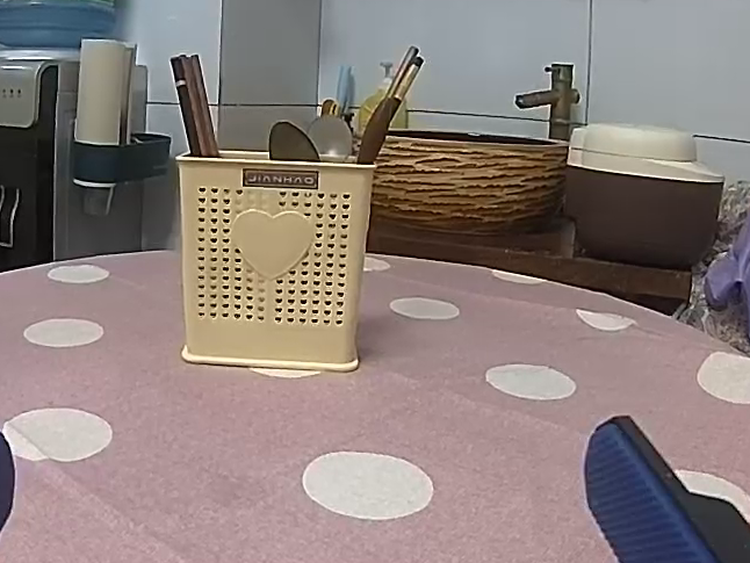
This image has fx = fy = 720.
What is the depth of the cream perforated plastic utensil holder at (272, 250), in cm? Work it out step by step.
Actual size ≈ 13.1 cm
Opposite edges: (181, 255), (362, 266)
Size in pixels = sqrt((362 - 181)^2 + (266 - 255)^2) = 181 px
Distance from the camera = focal length * actual size / size in pixels = 720 * 13.1 / 181 = 52.1 cm
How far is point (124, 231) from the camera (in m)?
1.29
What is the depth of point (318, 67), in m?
1.57
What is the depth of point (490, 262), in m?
0.98
